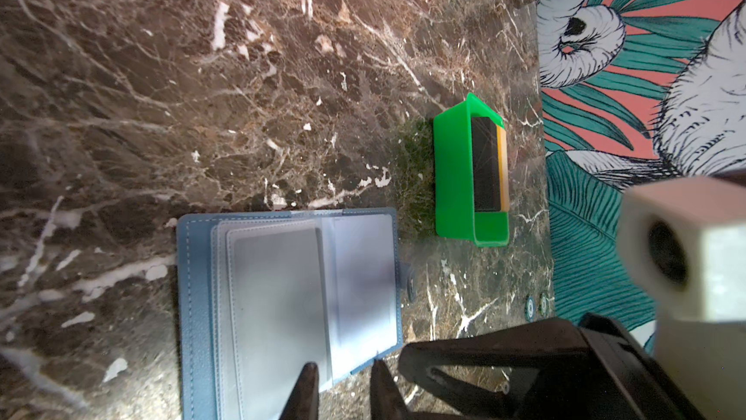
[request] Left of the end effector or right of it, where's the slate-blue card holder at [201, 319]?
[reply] Left
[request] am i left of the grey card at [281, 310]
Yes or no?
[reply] No
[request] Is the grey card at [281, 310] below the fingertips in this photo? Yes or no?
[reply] No
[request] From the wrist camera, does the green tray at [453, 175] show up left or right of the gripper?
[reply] Right
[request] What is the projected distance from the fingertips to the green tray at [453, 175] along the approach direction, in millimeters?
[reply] 193 mm
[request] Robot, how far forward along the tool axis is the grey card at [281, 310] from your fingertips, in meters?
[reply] 0.057 m
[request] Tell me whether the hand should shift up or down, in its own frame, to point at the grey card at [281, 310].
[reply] Down
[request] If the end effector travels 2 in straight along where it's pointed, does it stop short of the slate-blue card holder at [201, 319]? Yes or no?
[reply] No
